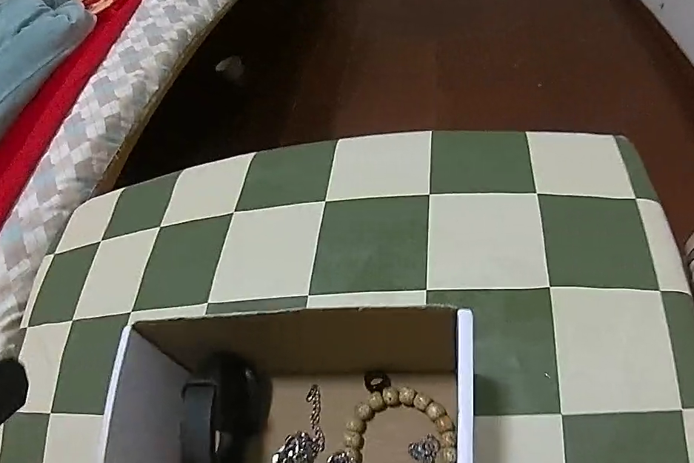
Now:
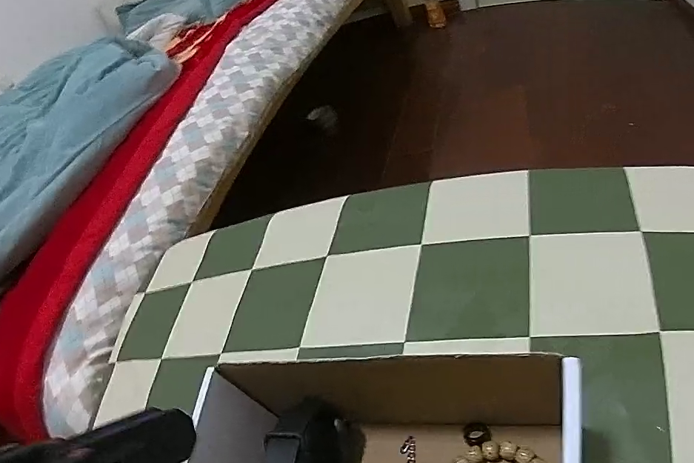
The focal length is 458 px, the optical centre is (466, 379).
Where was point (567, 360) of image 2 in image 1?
[461, 312]
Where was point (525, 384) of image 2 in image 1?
[422, 334]
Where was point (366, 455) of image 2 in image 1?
[274, 403]
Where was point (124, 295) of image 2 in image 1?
[33, 257]
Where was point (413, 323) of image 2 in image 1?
[316, 277]
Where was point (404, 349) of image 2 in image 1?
[308, 302]
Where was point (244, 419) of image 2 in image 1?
[159, 375]
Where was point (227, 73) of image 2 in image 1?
[142, 25]
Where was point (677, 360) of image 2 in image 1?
[565, 314]
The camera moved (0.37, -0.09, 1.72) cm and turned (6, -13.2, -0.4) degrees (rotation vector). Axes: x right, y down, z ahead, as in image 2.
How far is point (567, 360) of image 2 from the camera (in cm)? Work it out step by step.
In image 1: (461, 312)
Lens distortion: small
Without the rotation = (461, 312) rotated by (-6, 13.2, 0.4) degrees = (568, 360)
Parallax in x = 568 - 567 = 1 px, too small to triangulate
Estimated depth: about 17.3 cm
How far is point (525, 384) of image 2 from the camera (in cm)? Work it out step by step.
In image 1: (422, 334)
Lens distortion: small
Without the rotation = (422, 334) rotated by (-6, 13.2, 0.4) degrees = (528, 382)
Parallax in x = 528 - 525 = 3 px, too small to triangulate
Estimated depth: about 19.9 cm
